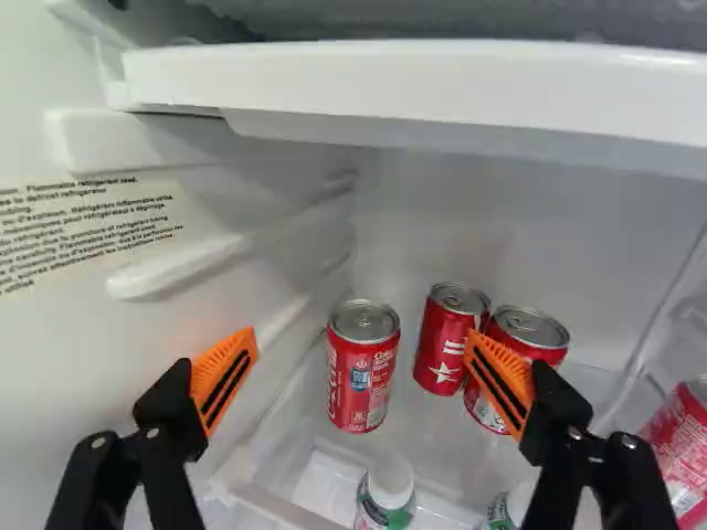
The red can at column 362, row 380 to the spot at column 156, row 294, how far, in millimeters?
136 mm
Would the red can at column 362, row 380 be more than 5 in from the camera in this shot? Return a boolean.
true
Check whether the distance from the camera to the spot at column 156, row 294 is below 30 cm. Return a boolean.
true
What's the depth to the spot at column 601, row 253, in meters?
0.296 m
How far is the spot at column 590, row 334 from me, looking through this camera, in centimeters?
33.1 cm
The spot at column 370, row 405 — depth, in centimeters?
20.5 cm
